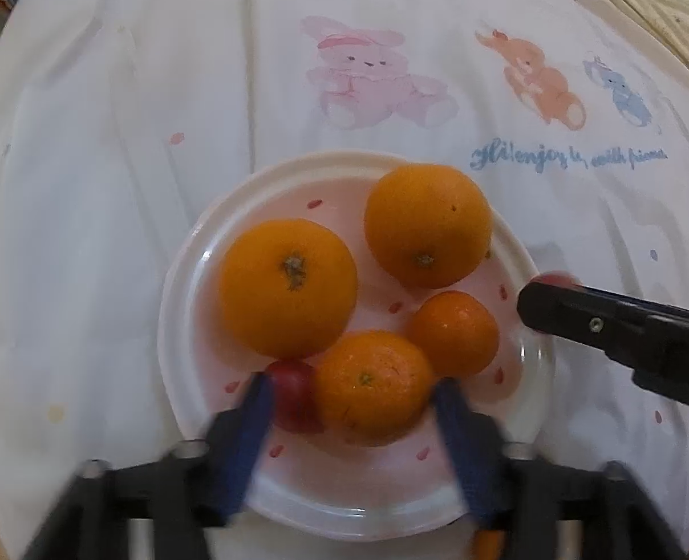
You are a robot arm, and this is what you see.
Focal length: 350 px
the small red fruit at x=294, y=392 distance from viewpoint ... 5 inches.
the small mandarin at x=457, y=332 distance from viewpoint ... 6 inches.
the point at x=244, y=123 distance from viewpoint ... 8 inches.
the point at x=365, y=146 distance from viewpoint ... 8 inches.
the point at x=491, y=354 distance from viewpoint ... 6 inches.
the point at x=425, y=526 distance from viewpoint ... 5 inches.
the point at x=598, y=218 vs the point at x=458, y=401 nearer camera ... The point at x=458, y=401.
